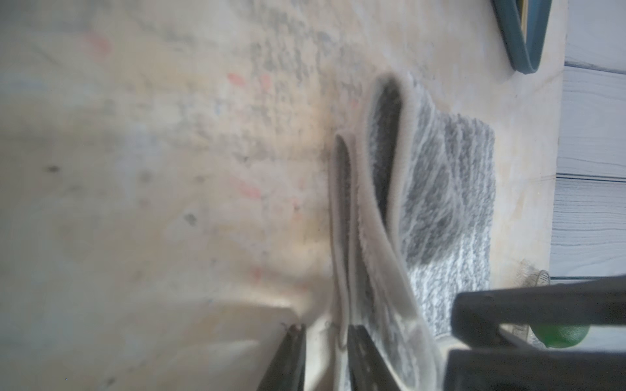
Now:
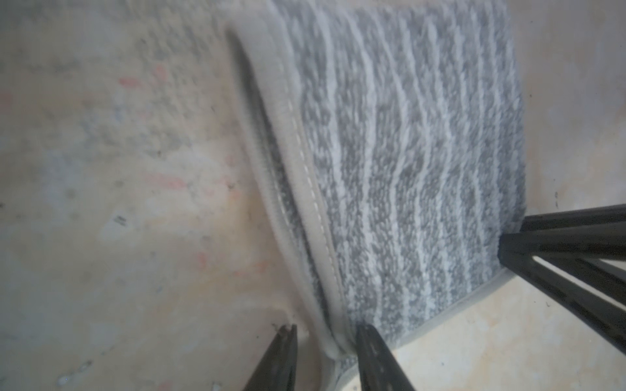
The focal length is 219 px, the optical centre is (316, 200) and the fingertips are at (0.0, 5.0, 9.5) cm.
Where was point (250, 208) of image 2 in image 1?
[306, 232]
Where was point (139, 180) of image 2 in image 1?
[220, 180]
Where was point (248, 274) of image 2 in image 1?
[290, 295]
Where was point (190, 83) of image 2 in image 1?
[288, 102]
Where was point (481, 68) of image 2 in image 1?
[481, 165]
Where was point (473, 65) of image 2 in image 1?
[478, 161]
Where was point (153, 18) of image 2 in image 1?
[272, 29]
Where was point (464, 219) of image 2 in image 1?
[450, 268]
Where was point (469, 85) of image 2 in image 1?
[475, 174]
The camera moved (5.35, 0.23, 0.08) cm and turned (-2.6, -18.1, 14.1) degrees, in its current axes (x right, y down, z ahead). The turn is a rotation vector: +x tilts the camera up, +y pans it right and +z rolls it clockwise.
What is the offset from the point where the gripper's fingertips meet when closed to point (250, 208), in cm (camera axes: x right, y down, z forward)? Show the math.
In image 1: (306, 232)
Lens distortion: small
Corrected for the turn = (306, 232) rotated by (2.6, 18.1, -14.1) degrees = (383, 216)
Shift in x = 383 - 250 = 133 px
Pixels from centre = 383 - 316 = 67 px
Depth = (focal length * move right - pixels from centre * move ahead) / shift = (219 * 5.35 - 67 * 0.08) / 133 = (1171.65 - 5.36) / 133 = 1166.29 / 133 = 8.8 cm
Right of the camera = (x - centre x) * depth / focal length = (250 - 316) * 8.8 / 219 = -2.7 cm
Down from the camera = (y - centre y) * depth / focal length = (208 - 200) * 8.8 / 219 = 0.3 cm
From the fingertips = (right, down, depth) - fingertips = (-2.7, 0.3, 8.8) - (0.0, 5.0, 9.5) = (-2.7, -4.7, -0.7) cm
Between the fingers? no
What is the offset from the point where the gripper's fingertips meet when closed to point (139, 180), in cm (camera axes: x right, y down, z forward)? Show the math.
In image 1: (220, 180)
Lens distortion: small
Corrected for the turn = (220, 180) rotated by (2.6, 18.1, -14.1) degrees = (291, 186)
Shift in x = 291 - 139 = 152 px
Pixels from centre = 291 - 316 = -25 px
Depth = (focal length * move right - pixels from centre * move ahead) / shift = (219 * 5.35 - (-25) * 0.08) / 152 = (1171.65 - (-2)) / 152 = 1173.65 / 152 = 7.7 cm
Right of the camera = (x - centre x) * depth / focal length = (139 - 316) * 7.7 / 219 = -6.2 cm
Down from the camera = (y - centre y) * depth / focal length = (180 - 200) * 7.7 / 219 = -0.7 cm
From the fingertips = (right, down, depth) - fingertips = (-6.2, -0.7, 7.7) - (0.0, 5.0, 9.5) = (-6.2, -5.7, -1.8) cm
Between the fingers? no
